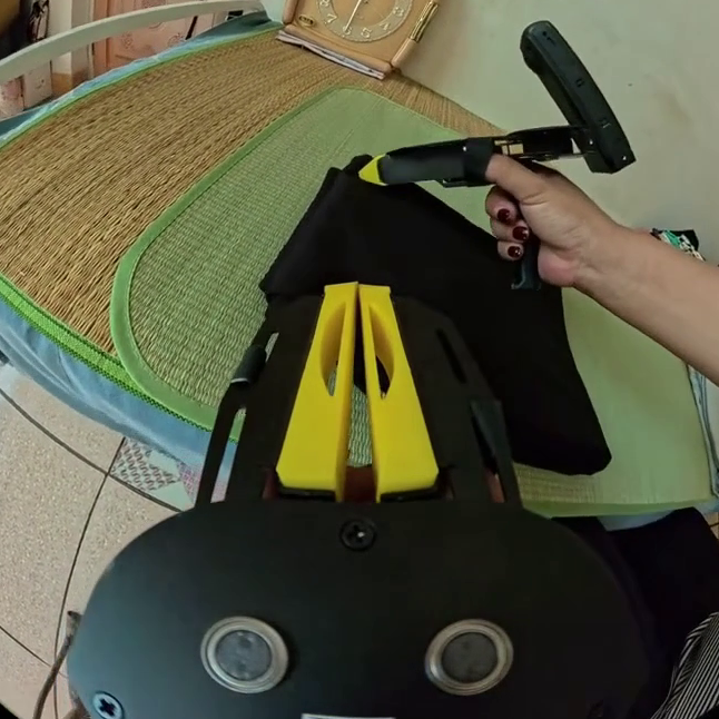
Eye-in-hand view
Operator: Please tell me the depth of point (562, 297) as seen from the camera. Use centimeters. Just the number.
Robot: 56.5
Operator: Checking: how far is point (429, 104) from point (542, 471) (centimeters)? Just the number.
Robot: 109.3
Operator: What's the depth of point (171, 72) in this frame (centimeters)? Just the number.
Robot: 42.1
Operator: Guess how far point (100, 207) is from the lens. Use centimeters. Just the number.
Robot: 27.3
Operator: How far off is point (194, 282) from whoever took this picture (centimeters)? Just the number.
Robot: 29.2
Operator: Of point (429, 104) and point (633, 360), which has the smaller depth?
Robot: point (633, 360)
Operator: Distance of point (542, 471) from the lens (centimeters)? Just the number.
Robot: 35.5
